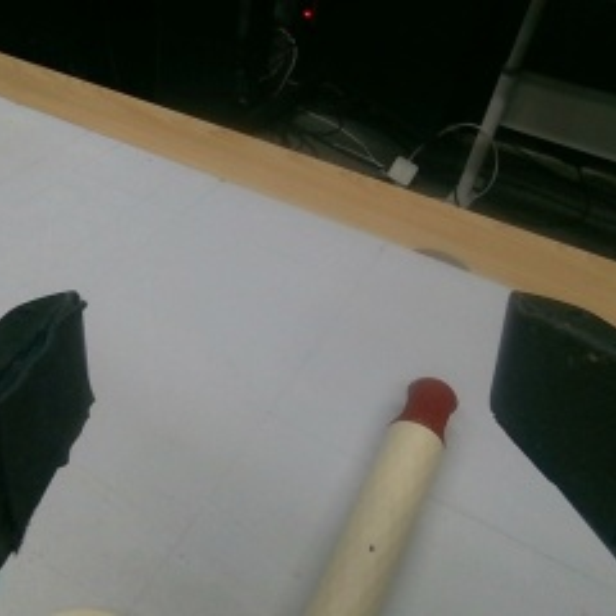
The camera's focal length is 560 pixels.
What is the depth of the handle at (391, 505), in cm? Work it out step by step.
True size ~ 2.1 cm
Edges: (359, 491), (416, 516)
Size in pixels = sqrt((416 - 359)**2 + (516 - 491)**2) = 62 px
Distance from the camera = focal length * true size / size in pixels = 560 * 2.1 / 62 = 19.0 cm
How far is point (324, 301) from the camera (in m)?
0.302
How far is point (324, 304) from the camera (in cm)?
30.0
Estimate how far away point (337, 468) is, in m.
0.230
